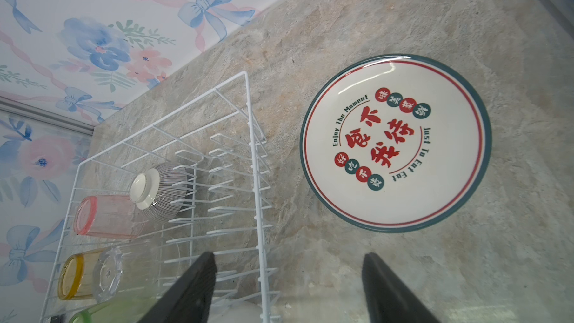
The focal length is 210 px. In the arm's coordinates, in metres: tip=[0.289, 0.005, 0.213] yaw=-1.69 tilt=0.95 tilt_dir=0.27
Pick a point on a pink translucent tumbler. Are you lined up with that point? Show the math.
Pink translucent tumbler: at (109, 217)
Going straight down, the gripper lands at: (364, 244)
Gap right in the image: about -0.421 m
Gap up in the image: about 0.041 m
Image right, in the arm's axes = (cos(yaw), sin(yaw)) = (cos(-1.69), sin(-1.69)) = (-0.119, -0.993)
Image up, in the arm's axes = (-sin(yaw), cos(yaw)) = (0.993, -0.119)
Move = gap right * image right + gap up * image up = -0.421 * (-0.119, -0.993) + 0.041 * (0.993, -0.119) = (0.091, 0.413) m
Target = tip + move = (0.289, 0.005) + (0.091, 0.413) = (0.380, 0.418) m
Distance to move = sqrt(0.091^2 + 0.413^2) = 0.423 m
Lined up (within 0.02 m)? 0.423 >= 0.02, so no
